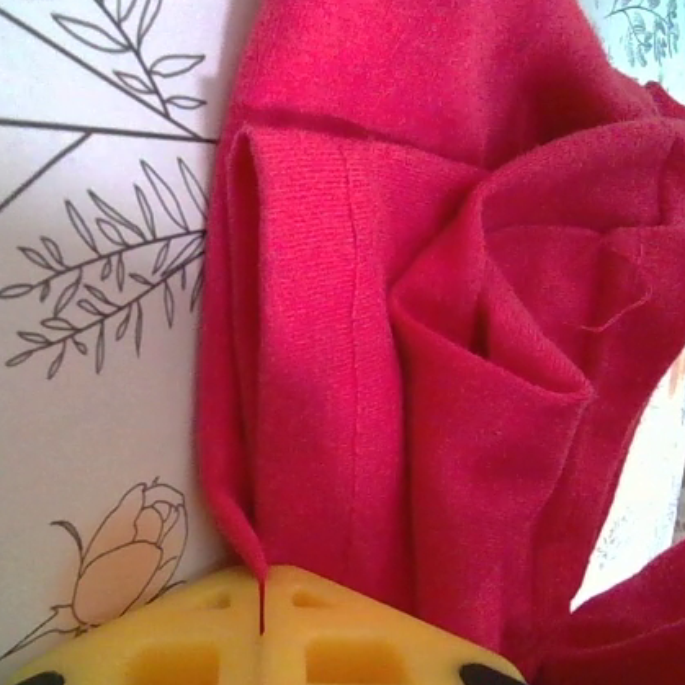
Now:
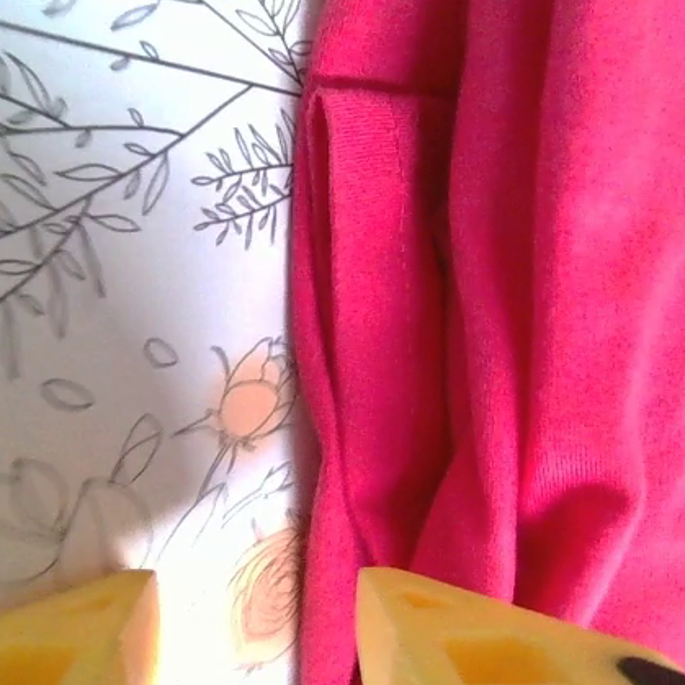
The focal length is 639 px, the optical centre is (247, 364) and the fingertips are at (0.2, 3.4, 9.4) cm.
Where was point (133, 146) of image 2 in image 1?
out of view
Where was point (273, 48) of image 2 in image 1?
[122, 70]
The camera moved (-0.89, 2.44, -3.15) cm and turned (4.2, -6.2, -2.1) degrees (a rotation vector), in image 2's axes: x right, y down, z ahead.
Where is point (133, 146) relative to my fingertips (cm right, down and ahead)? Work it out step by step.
In image 1: out of view, so can't triangulate
Depth by eye: about 8.7 cm
Right of the camera = (x - centre x) * depth / focal length = (133 - 247) * 8.7 / 639 = -1.6 cm
Down from the camera = (y - centre y) * depth / focal length = (146 - 364) * 8.7 / 639 = -3.0 cm
Offset = (right, down, depth) - fingertips = (-1.6, -3.0, 8.7) - (0.2, 3.4, 9.4) = (-1.8, -6.4, -0.7) cm
Between the fingers? no
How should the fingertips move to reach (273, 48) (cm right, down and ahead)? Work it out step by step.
In image 1: (122, 70)
Lens distortion: small
Without the rotation = (122, 70) rotated by (-4.2, 6.2, 2.1) degrees = (205, 126)
Disparity in y = 126 - 48 = 78 px
Pixels from centre = 126 - 364 = -238 px
Depth = (focal length * move down - pixels from centre * move ahead) / disparity = (639 * 2.44 - (-238) * (-3.15)) / 78 = (1559.16 - 749.7) / 78 = 809.46 / 78 = 10.4 cm
Right of the camera = (x - centre x) * depth / focal length = (273 - 247) * 10.4 / 639 = 0.4 cm
Down from the camera = (y - centre y) * depth / focal length = (48 - 364) * 10.4 / 639 = -5.1 cm
Offset = (right, down, depth) - fingertips = (0.4, -5.1, 10.4) - (0.2, 3.4, 9.4) = (0.2, -8.5, 1.0) cm
Between the fingers? no
